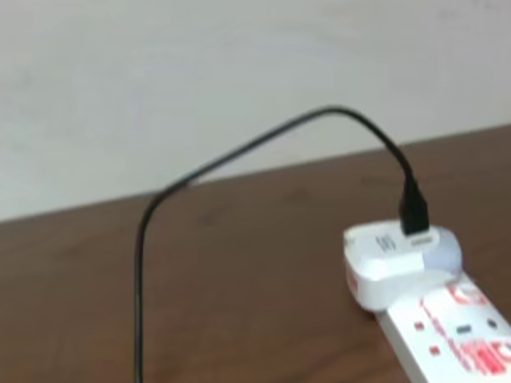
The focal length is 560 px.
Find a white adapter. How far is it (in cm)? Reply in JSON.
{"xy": [401, 262], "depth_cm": 33.5}
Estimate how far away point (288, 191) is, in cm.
55.5
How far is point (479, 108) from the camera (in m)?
0.602
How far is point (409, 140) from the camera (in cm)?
61.3
